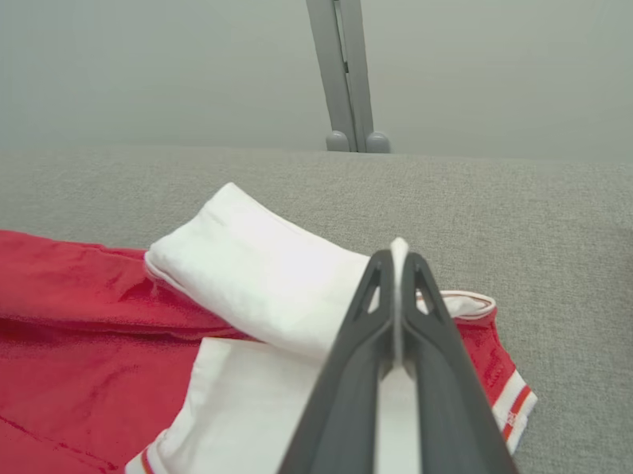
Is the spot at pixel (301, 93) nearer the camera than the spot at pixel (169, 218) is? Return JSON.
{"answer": false}
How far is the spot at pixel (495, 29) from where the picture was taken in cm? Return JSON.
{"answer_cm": 49.3}
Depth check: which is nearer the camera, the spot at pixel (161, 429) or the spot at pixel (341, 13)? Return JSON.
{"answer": "spot at pixel (161, 429)"}
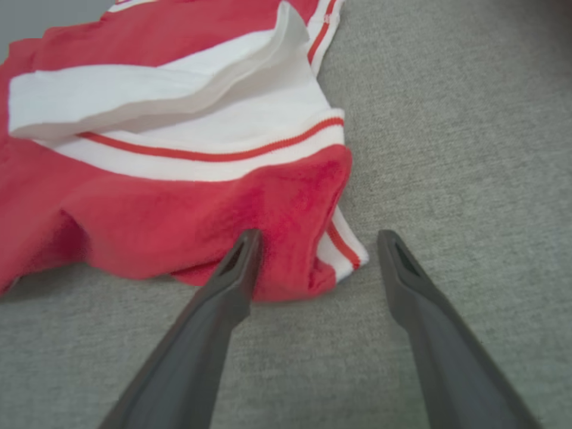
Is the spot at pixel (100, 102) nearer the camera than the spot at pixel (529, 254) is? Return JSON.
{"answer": false}
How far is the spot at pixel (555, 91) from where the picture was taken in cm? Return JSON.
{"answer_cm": 10.2}
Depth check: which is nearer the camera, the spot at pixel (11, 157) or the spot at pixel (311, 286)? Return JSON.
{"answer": "spot at pixel (311, 286)"}
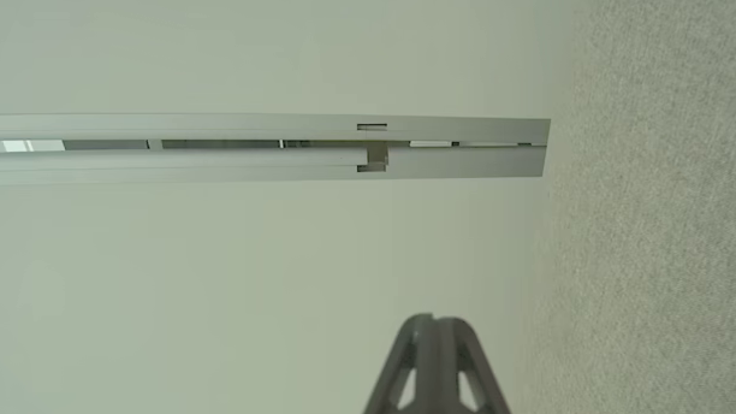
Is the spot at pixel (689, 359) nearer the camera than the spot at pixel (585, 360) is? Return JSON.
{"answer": true}
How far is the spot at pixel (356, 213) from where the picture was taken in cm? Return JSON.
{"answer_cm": 64.7}
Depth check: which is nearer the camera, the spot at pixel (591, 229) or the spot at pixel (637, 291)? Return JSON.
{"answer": "spot at pixel (637, 291)"}
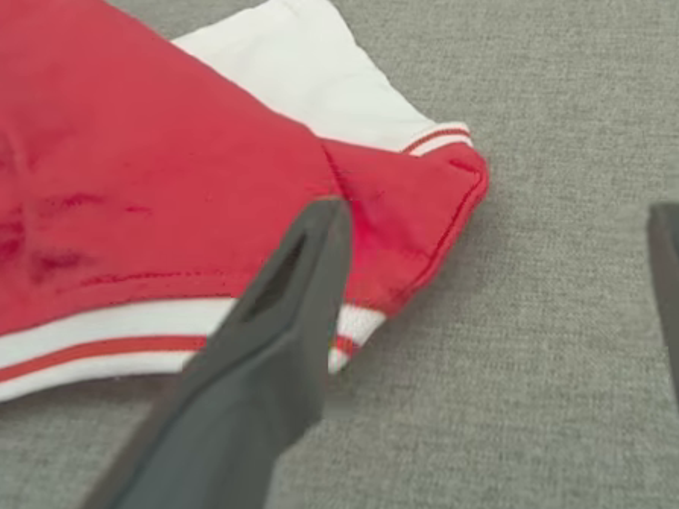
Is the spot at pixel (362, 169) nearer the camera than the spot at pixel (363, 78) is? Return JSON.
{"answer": true}
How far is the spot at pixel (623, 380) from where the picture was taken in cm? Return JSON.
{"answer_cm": 15.8}
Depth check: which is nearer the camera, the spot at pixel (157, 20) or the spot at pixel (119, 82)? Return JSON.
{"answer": "spot at pixel (119, 82)"}
